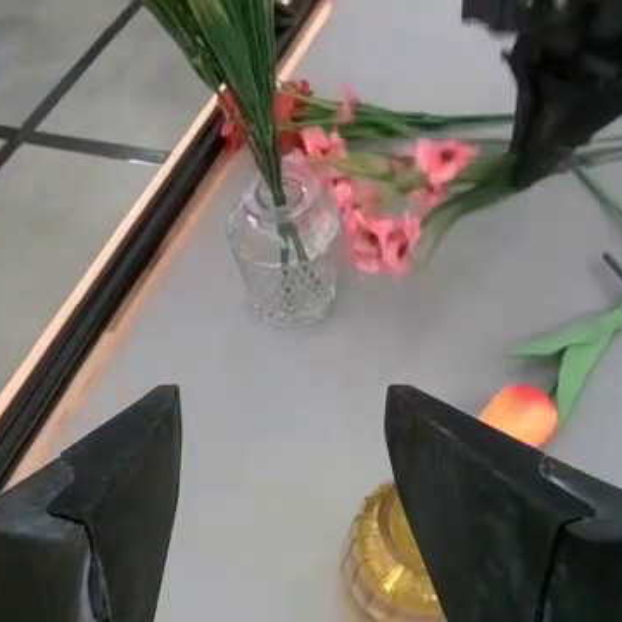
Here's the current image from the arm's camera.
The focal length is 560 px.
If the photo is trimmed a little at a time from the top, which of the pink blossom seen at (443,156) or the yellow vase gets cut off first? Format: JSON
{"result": "the pink blossom"}
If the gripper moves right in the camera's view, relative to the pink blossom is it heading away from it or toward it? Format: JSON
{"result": "toward it"}
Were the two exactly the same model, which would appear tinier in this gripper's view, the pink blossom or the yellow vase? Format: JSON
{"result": "the pink blossom"}
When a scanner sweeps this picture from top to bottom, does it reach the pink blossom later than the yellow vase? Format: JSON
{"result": "no"}
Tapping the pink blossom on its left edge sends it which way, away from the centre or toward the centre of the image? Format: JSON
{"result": "away from the centre"}
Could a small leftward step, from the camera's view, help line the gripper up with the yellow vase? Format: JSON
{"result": "no"}
